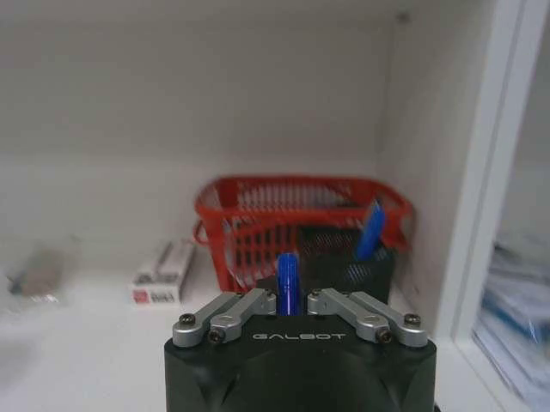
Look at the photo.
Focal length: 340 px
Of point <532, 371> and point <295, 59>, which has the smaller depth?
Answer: point <532, 371>
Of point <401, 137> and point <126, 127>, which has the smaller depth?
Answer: point <401, 137>
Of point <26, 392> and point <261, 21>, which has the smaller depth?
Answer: point <26, 392>
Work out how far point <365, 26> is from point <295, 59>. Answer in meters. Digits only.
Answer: 0.104
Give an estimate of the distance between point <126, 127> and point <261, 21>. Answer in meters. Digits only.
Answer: 0.247
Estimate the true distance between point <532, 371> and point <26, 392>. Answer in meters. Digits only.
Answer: 0.415
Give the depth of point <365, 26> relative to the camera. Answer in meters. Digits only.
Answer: 0.455
